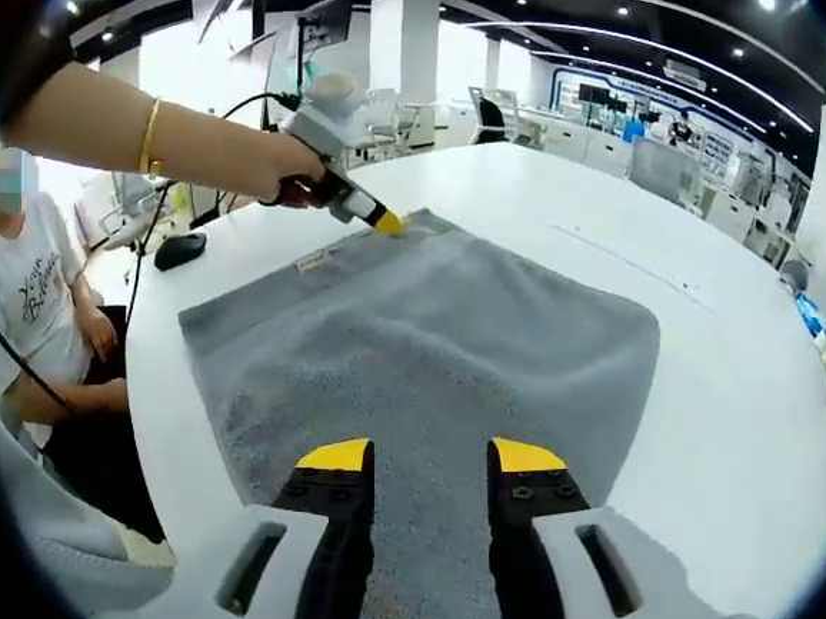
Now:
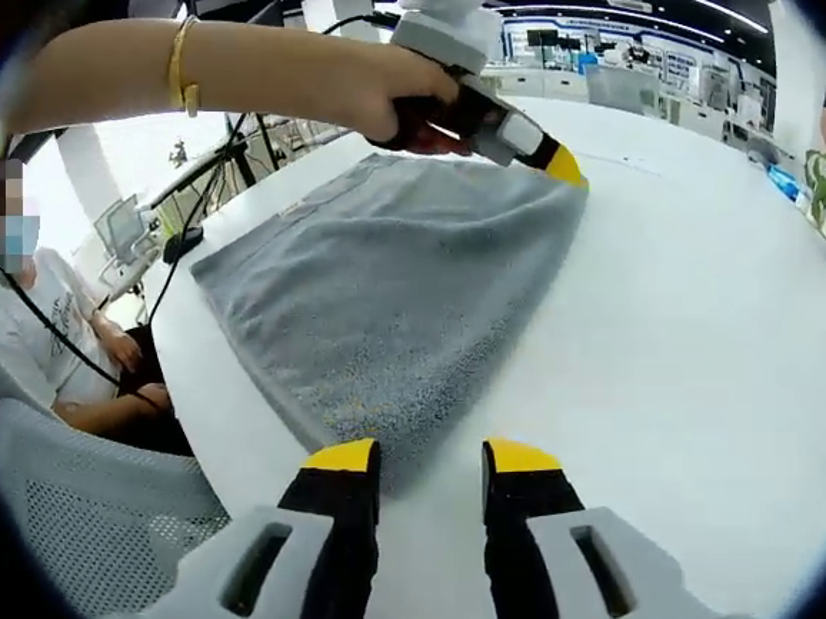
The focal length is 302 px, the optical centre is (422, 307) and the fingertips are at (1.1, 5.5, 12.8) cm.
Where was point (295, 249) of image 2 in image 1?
[312, 346]
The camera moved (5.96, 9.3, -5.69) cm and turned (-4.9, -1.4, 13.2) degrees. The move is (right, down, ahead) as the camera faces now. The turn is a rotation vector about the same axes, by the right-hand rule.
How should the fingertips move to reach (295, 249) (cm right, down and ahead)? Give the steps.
Same point in image 1: (312, 346)
Lens distortion: too large to triangulate
Depth by eye ≈ 29.4 cm
Right of the camera ≈ -13.5 cm
Down from the camera ≈ -6.1 cm
Offset = (right, down, depth) - fingertips = (-13.5, -6.1, 29.4) - (1.1, 5.5, 12.8) = (-14.6, -11.6, 16.6) cm
Would closing now pinch that exact spot? no
